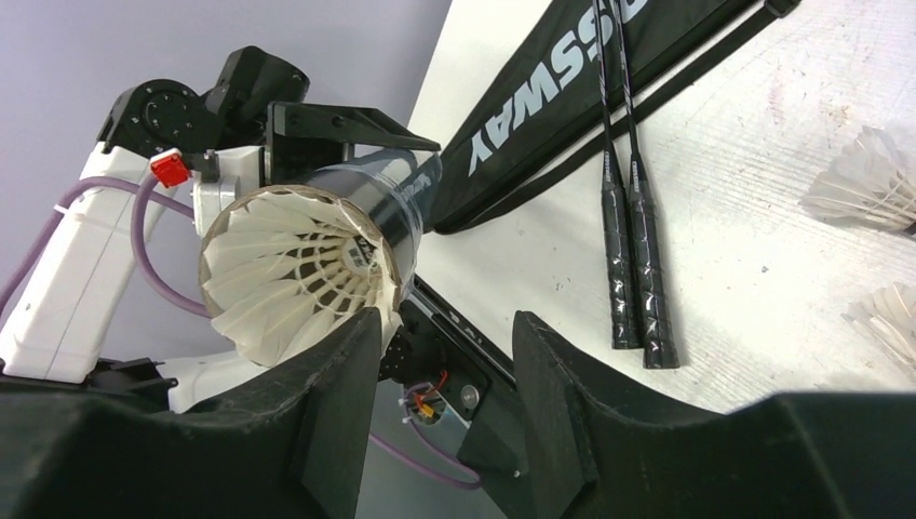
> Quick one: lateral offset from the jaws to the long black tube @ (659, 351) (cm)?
right 18.6 cm
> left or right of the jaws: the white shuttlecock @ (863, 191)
right
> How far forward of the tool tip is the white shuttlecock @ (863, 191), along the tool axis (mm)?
147 mm
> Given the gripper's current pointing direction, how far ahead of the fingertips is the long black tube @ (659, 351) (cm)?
12.2 cm
